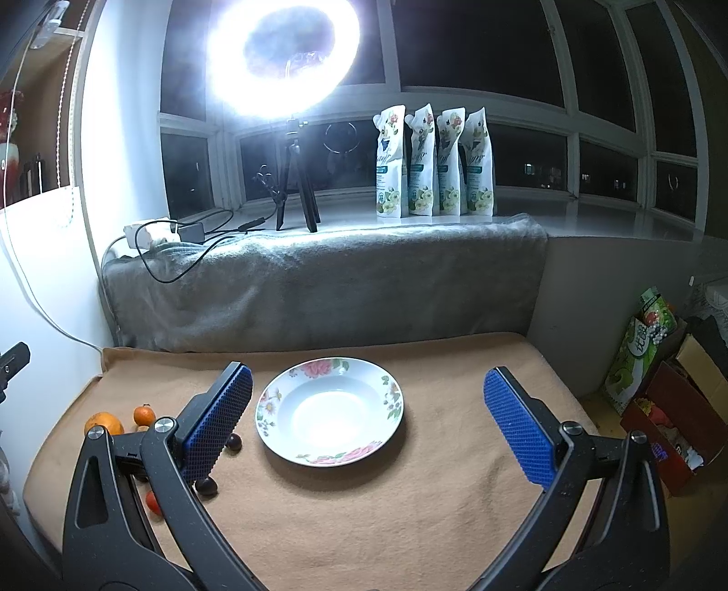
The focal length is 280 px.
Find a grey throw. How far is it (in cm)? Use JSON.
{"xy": [319, 291], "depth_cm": 39.7}
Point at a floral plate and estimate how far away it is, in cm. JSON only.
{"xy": [391, 400], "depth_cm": 32.1}
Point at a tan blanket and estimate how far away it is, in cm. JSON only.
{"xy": [364, 523], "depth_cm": 19.4}
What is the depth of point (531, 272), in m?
0.391
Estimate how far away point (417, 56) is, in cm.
84.1
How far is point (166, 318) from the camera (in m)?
0.406
